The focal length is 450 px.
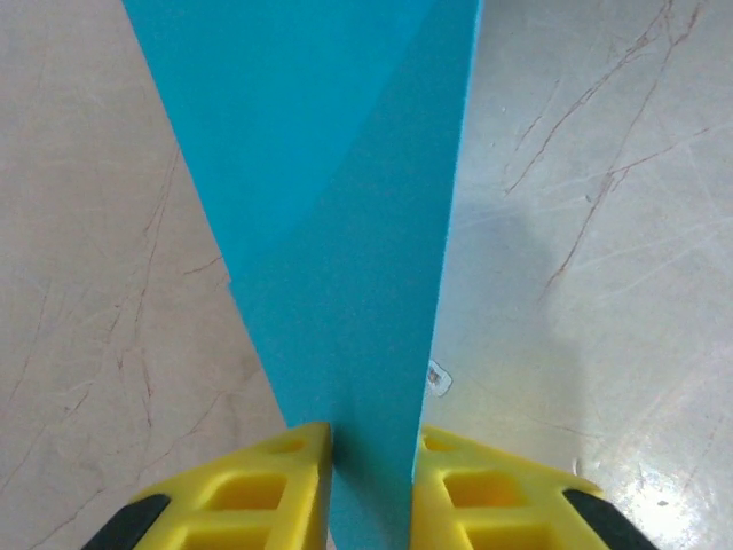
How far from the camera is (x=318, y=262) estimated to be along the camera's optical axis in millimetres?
99

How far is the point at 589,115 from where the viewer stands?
0.093 m

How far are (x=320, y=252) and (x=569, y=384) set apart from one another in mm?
61

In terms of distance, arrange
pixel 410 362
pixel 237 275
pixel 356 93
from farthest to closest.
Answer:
1. pixel 237 275
2. pixel 356 93
3. pixel 410 362

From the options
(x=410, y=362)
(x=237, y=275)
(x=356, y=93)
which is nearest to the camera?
(x=410, y=362)

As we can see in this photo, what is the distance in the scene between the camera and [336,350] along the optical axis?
0.302 ft

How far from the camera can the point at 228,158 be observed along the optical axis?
11.3cm

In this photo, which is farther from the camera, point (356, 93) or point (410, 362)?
point (356, 93)

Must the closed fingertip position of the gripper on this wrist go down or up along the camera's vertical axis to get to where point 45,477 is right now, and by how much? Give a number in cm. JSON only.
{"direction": "down", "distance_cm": 2.7}

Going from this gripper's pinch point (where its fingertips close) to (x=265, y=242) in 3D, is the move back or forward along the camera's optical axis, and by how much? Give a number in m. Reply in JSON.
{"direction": "forward", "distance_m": 0.019}

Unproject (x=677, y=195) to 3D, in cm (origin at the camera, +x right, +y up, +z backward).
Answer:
(6.4, 1.6, -8.9)

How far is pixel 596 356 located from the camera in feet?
0.310

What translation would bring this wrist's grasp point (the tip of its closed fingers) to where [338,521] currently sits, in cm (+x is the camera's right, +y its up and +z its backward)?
(-0.5, -1.8, -0.4)

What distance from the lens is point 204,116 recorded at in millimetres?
114

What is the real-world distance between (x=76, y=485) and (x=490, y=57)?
0.164 m

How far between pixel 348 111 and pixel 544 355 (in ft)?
0.223

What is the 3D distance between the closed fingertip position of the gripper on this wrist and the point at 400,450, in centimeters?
2.0

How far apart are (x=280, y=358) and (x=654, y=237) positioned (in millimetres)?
87

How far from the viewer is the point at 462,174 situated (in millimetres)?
100

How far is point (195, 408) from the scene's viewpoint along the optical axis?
0.122m

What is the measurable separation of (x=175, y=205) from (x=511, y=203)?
86 mm

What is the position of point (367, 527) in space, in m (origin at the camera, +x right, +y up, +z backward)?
(0.001, -0.050, -0.088)

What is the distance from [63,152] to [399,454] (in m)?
0.127

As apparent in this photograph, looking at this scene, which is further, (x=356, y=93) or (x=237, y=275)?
(x=237, y=275)

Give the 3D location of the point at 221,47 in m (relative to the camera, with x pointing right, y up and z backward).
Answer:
(-0.034, 0.057, -0.110)

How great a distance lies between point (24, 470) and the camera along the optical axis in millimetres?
140

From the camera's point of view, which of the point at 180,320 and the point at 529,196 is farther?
the point at 180,320
